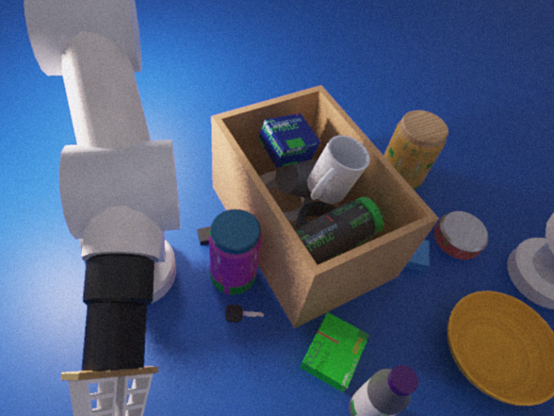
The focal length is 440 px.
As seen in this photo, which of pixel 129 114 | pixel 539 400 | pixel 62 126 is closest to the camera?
pixel 129 114

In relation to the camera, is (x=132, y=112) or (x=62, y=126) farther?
(x=62, y=126)

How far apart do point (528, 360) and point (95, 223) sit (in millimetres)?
640

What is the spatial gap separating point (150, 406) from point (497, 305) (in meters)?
0.54

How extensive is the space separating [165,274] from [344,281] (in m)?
0.26

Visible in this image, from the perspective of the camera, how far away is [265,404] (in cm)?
58.7

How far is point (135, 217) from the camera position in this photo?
387 mm

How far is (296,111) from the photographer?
73.8cm

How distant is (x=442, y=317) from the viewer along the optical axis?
0.69 meters

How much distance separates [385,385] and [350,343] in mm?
134

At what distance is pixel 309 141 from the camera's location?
67.2 cm

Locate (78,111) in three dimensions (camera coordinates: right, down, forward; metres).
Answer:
(-0.190, -0.092, 0.413)

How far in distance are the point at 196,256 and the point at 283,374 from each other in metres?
0.23

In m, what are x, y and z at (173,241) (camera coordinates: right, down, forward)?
(-0.172, 0.056, 0.720)

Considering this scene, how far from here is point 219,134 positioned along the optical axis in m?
0.66

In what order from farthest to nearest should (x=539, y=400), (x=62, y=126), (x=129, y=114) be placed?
1. (x=62, y=126)
2. (x=539, y=400)
3. (x=129, y=114)

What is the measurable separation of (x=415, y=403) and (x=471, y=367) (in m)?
0.11

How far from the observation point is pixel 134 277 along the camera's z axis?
0.38 metres

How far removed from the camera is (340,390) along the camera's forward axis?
1.980ft

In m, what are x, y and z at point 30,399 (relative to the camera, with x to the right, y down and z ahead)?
(-0.320, 0.249, 0.558)

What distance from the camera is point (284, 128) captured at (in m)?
0.67

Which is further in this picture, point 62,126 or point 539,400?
point 62,126

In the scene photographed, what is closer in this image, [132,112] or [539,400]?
[132,112]
